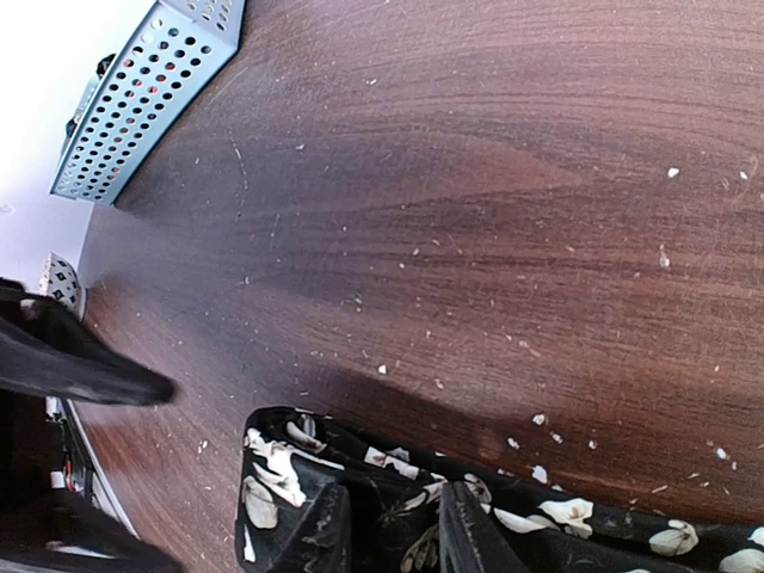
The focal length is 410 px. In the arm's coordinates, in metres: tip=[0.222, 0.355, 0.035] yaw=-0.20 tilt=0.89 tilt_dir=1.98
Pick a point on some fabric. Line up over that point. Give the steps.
Fabric: at (299, 450)
Going straight down, the gripper lands at: (394, 502)
Offset right in the picture ≈ -0.024 m
Offset up in the picture ≈ 0.012 m
Picture right, in the arm's axes = (cos(yaw), sin(yaw)) = (cos(-0.20), sin(-0.20)) = (0.980, -0.199)
Picture up, in the arm's axes = (-sin(yaw), cos(yaw)) = (0.199, 0.980)
Move = offset right · picture right + offset up · picture up = -0.024 · (0.980, -0.199) + 0.012 · (0.199, 0.980) = (-0.021, 0.017) m
Goal = tip + move = (0.222, 0.355) + (-0.021, 0.017) = (0.201, 0.372) m
Distance to move = √((-0.021)² + 0.017²) = 0.027 m
Lined up before the move (within 0.02 m)? 0.027 ≥ 0.02, so no
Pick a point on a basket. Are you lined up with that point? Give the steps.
Basket: at (184, 41)
Going straight down, the gripper lands at: (394, 502)
Offset right in the picture ≈ -0.166 m
Offset up in the picture ≈ 0.274 m
Picture right, in the arm's axes = (cos(yaw), sin(yaw)) = (cos(-0.20), sin(-0.20)) = (0.980, -0.199)
Picture up, in the arm's axes = (-sin(yaw), cos(yaw)) = (0.199, 0.980)
Move = offset right · picture right + offset up · picture up = -0.166 · (0.980, -0.199) + 0.274 · (0.199, 0.980) = (-0.108, 0.302) m
Goal = tip + move = (0.222, 0.355) + (-0.108, 0.302) = (0.114, 0.657) m
Distance to move = √((-0.108)² + 0.302²) = 0.321 m
Lined up (within 0.02 m)? 0.321 ≥ 0.02, so no
